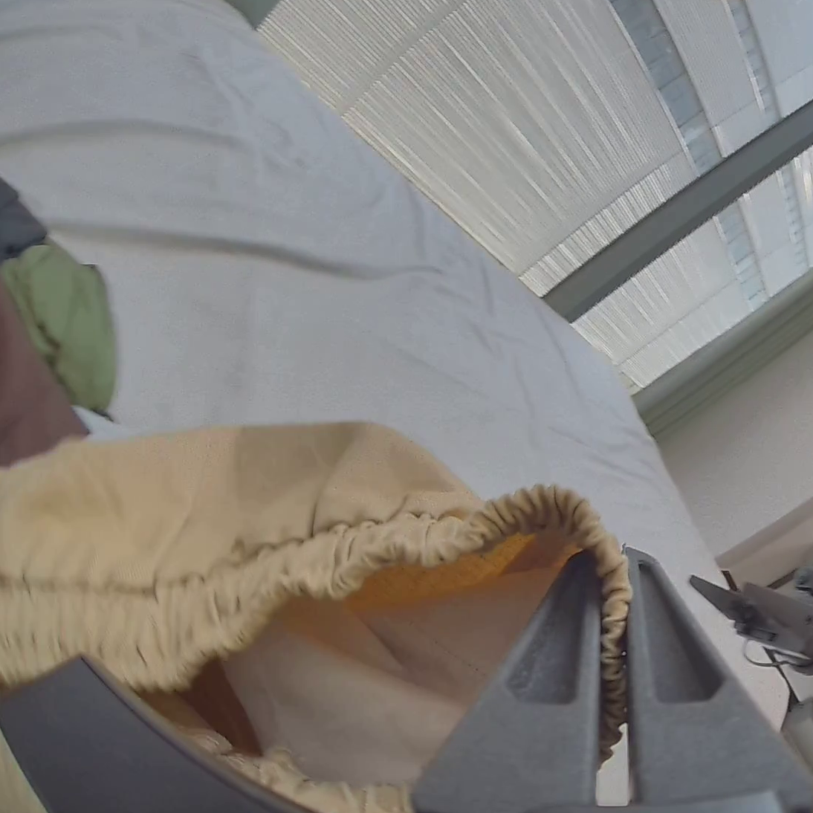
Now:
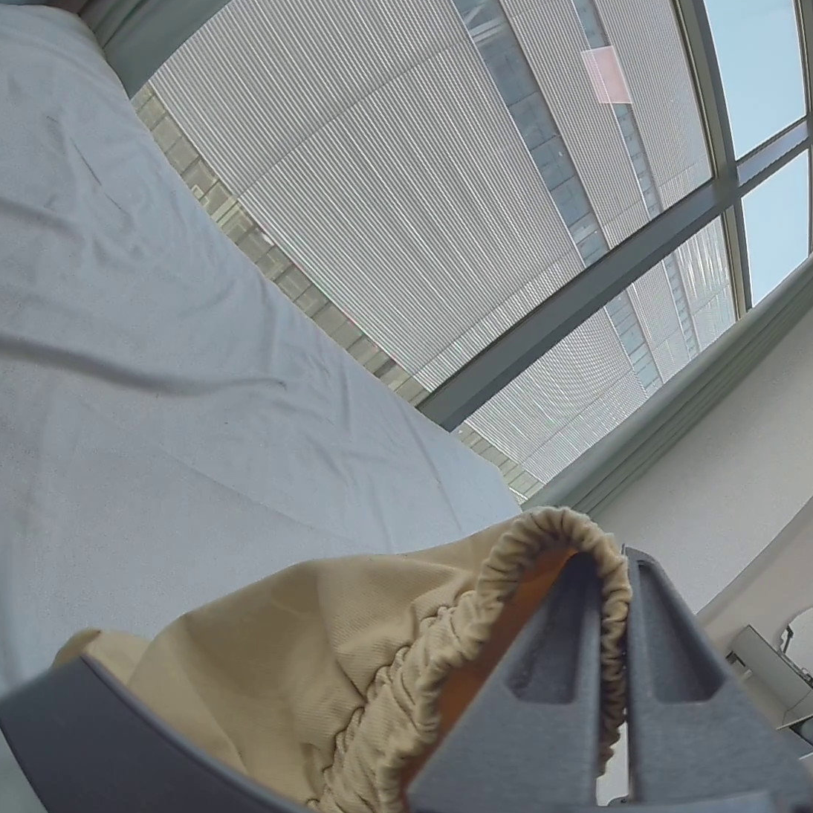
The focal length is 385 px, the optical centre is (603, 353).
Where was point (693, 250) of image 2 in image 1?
[812, 159]
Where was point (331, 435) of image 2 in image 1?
[479, 317]
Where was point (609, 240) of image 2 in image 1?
[722, 144]
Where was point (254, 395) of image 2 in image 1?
[416, 281]
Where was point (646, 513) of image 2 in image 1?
[744, 417]
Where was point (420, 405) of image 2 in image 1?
[541, 299]
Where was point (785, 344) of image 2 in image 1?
out of view
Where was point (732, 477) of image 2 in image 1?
out of view
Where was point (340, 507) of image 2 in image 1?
[493, 377]
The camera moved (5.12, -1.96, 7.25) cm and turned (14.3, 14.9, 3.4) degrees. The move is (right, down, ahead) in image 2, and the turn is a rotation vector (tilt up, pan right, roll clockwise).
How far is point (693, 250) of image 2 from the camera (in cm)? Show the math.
In image 1: (812, 159)
Lens distortion: too large to triangulate
Depth by eye: about 176.0 cm
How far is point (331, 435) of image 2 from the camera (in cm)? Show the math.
In image 1: (479, 317)
Lens distortion: too large to triangulate
Depth by eye: about 60.6 cm
